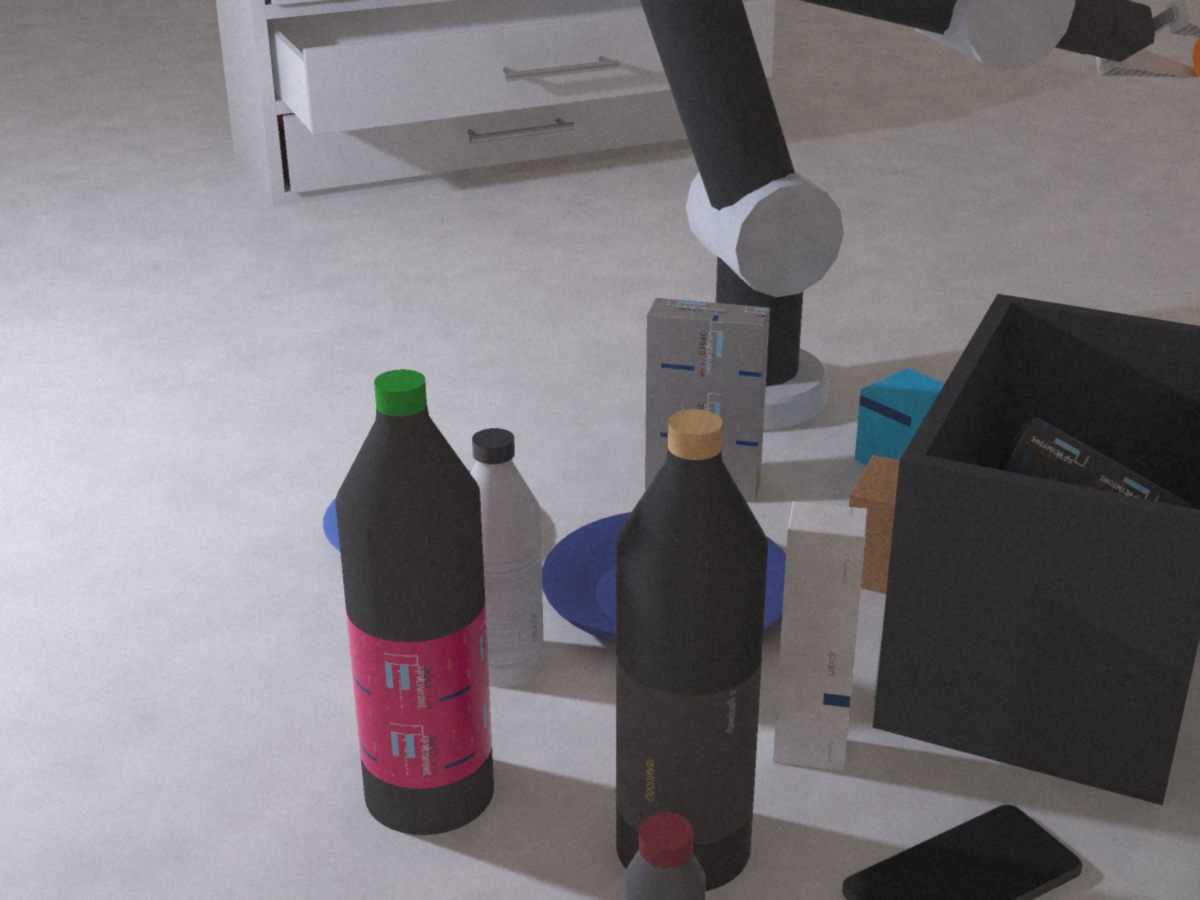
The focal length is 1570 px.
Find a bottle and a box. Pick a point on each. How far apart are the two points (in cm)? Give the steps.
Bottle: at (690, 652), depth ≈ 89.4 cm
Box: at (818, 633), depth ≈ 103.3 cm
Offset in the image plane ≈ 9.2 cm
Depth offset = 103.3 - 89.4 = 13.9 cm
Distance = √(offset in the image plane² + depth offset²) = √(9.2² + 13.9²) = 16.7 cm
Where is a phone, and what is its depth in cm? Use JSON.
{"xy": [972, 863], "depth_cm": 99.4}
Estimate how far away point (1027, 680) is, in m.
1.053
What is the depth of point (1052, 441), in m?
1.131
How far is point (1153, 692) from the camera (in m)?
1.017
